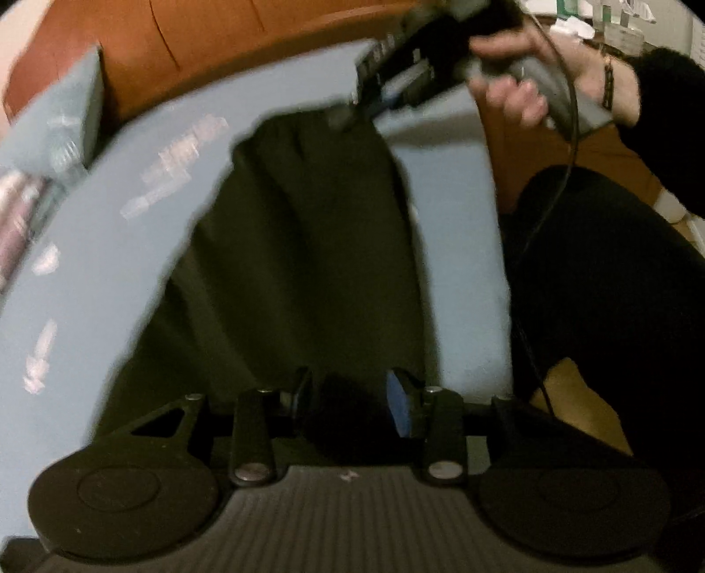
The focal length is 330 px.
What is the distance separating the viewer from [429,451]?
0.214 ft

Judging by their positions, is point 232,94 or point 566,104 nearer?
point 566,104

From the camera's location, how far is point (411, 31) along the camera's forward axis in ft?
0.540

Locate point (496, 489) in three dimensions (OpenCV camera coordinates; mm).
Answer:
(28, 36, 50)

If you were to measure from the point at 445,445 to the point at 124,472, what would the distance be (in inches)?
2.80

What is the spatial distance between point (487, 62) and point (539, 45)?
0.152 feet

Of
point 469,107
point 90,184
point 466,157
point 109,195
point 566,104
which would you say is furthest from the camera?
point 90,184

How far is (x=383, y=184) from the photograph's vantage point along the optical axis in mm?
241

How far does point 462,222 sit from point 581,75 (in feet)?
0.528

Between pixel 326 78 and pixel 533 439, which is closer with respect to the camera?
pixel 533 439

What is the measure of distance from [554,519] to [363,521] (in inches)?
1.36

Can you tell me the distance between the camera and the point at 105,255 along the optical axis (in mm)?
407

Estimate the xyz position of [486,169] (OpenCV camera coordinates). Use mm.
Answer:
(127, -118, 269)

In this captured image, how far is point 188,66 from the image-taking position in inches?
23.28

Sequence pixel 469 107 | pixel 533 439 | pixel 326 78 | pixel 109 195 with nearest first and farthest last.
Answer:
pixel 533 439 → pixel 469 107 → pixel 326 78 → pixel 109 195

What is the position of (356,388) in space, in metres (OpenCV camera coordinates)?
(0.004, 0.047, 0.167)

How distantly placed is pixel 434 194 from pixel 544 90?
133mm

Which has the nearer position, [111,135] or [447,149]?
[447,149]

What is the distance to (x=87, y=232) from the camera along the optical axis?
19.83 inches

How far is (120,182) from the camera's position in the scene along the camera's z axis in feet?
1.906

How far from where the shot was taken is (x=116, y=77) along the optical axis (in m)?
0.594

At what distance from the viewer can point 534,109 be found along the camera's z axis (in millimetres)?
181

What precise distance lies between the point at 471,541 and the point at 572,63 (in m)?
0.279
